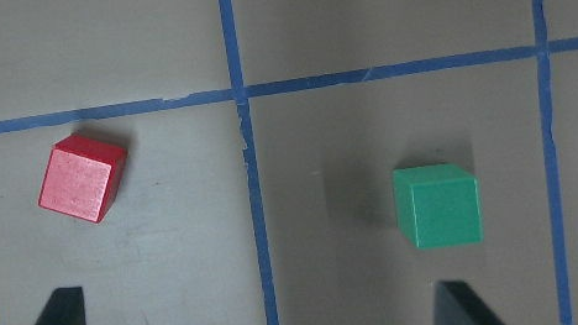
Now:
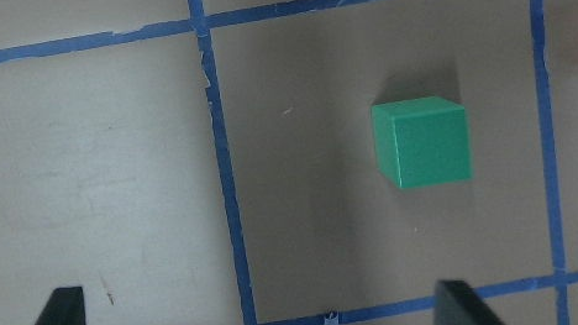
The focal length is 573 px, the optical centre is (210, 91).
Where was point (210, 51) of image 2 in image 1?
[248, 117]
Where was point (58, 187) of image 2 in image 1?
[109, 234]
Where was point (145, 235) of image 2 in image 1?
[184, 280]
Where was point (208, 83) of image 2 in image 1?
[245, 146]
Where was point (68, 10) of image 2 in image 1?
[124, 79]
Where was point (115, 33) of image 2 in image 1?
[164, 100]
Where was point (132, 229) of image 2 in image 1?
[174, 274]
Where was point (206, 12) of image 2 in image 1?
[245, 84]
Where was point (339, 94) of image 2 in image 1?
[363, 159]
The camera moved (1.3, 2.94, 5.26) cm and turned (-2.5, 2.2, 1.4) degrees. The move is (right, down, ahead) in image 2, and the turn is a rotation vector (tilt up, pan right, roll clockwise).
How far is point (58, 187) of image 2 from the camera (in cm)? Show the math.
Match in image 1: (109, 234)
Lens distortion: small
Corrected for the turn = (109, 234) rotated by (2.5, -2.2, -1.4) degrees = (90, 211)
Disparity in x = 90 - 58 = 32 px
Pixels from centre = 90 - 210 = -120 px
Depth = (focal length · move right - pixels from centre · move ahead) / disparity = (573 · 1.3 - (-120) · 5.26) / 32 = (744.9 - (-631.2)) / 32 = 1376.1 / 32 = 43.0 cm
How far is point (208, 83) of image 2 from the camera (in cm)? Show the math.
Match in image 1: (245, 146)
Lens distortion: small
Corrected for the turn = (245, 146) rotated by (2.5, -2.2, -1.4) degrees = (224, 120)
Disparity in y = 120 - 83 = 37 px
Pixels from centre = 120 - 91 = 29 px
Depth = (focal length · move down - pixels from centre · move ahead) / disparity = (573 · 2.94 - 29 · 5.26) / 37 = (1684.62 - 152.54) / 37 = 1532.08 / 37 = 41.4 cm
